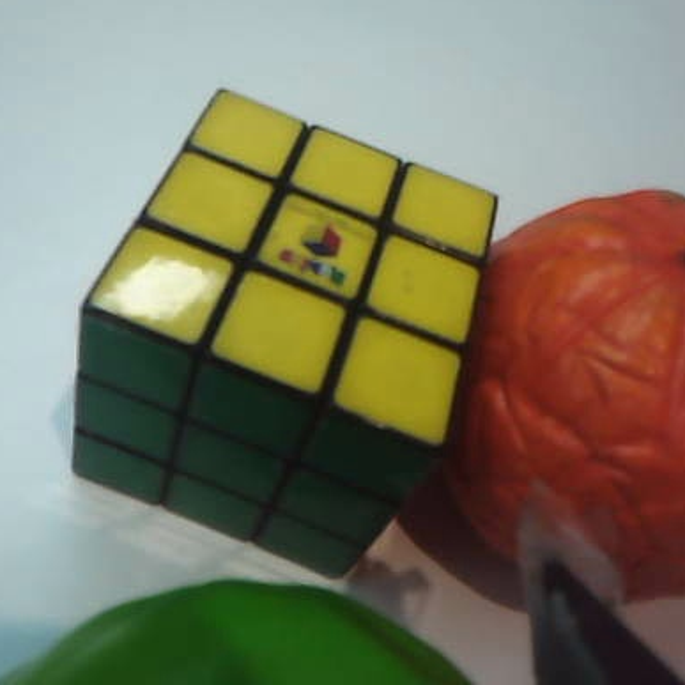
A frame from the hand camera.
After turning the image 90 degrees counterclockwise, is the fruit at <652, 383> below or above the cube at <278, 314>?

above

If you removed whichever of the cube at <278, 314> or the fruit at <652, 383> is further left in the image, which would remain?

the fruit

